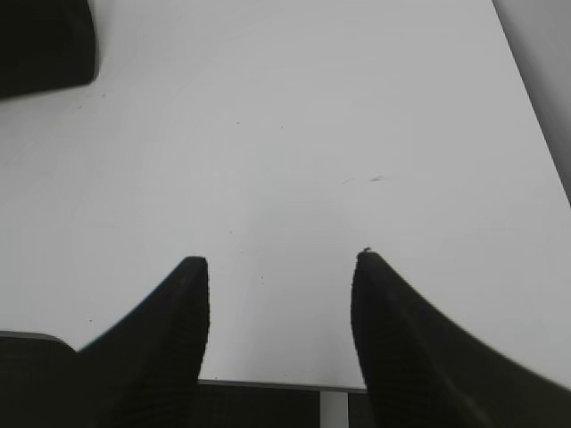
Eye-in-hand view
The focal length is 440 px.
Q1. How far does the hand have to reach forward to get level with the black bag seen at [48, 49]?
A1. 0.266 meters.

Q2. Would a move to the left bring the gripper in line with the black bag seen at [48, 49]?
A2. Yes.

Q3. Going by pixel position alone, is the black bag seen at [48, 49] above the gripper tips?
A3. Yes.

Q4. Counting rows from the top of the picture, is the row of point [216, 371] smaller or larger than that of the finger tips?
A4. Larger.

